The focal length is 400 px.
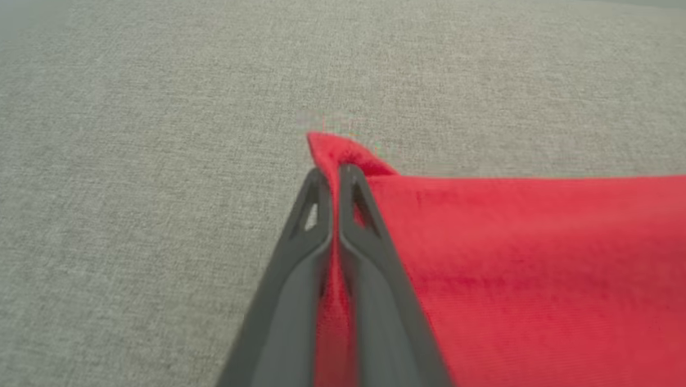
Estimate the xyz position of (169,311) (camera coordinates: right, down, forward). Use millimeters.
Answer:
(-61, 41, 141)

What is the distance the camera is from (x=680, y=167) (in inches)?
7.33

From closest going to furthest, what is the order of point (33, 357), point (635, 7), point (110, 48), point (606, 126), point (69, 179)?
point (33, 357), point (69, 179), point (606, 126), point (110, 48), point (635, 7)

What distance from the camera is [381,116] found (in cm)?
20.1

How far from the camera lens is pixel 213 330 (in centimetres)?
13.8

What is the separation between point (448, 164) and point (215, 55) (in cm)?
15.2

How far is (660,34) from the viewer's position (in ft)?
0.88

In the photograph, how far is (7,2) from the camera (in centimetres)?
65.5

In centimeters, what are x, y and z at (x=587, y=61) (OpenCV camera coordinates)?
(14.7, -8.0, 23.8)

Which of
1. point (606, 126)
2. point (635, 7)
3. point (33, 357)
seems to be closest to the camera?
point (33, 357)

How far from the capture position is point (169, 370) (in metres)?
0.13

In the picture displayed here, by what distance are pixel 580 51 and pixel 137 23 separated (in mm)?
293

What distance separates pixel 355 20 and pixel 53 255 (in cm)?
21.8

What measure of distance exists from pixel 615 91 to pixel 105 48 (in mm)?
305

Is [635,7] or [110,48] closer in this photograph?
[110,48]

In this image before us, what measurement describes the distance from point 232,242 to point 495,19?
0.23m

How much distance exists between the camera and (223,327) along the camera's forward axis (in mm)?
138

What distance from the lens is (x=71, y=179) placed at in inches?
6.83

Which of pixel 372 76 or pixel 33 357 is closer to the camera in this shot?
pixel 33 357

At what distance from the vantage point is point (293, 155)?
7.22 inches

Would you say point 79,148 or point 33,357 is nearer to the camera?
point 33,357

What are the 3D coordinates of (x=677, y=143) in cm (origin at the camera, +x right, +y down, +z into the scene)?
(16.2, -2.4, 19.5)
